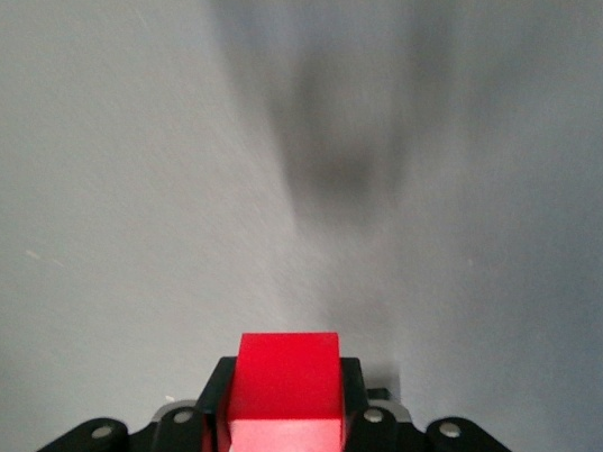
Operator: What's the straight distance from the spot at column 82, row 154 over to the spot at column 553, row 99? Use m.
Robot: About 0.200 metres
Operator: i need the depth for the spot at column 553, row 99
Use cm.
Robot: About 17.0 centimetres
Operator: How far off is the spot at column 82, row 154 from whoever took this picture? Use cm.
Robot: About 19.6 centimetres
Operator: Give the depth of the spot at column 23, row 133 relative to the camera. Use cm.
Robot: About 19.3 centimetres
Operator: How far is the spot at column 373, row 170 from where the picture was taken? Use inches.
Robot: About 7.5 inches
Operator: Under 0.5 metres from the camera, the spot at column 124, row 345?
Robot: Yes
